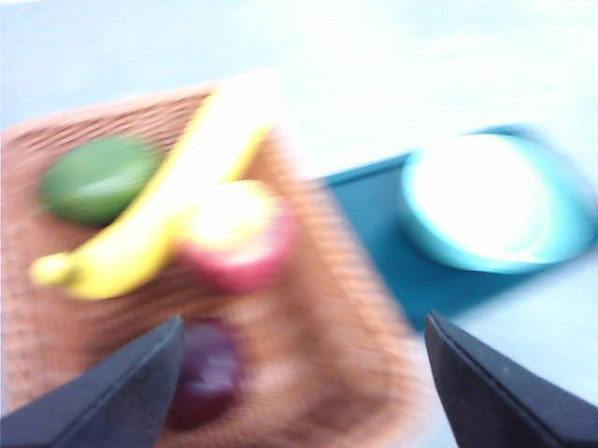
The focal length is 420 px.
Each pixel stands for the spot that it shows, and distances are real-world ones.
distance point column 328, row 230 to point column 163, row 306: 12.7 centimeters
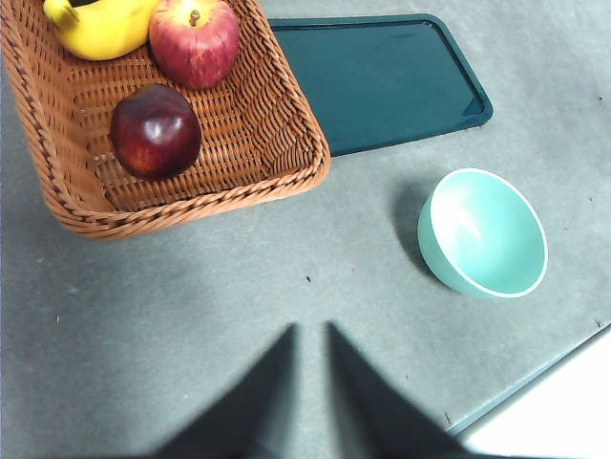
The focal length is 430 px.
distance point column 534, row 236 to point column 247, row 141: 27.6 centimeters
